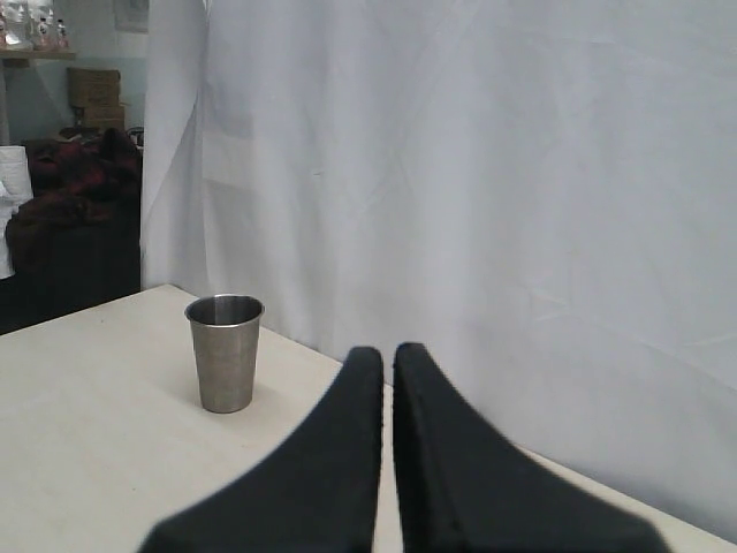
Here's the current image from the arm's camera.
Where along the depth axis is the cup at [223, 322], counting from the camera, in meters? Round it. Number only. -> 0.70
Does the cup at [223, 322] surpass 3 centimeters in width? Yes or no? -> Yes.
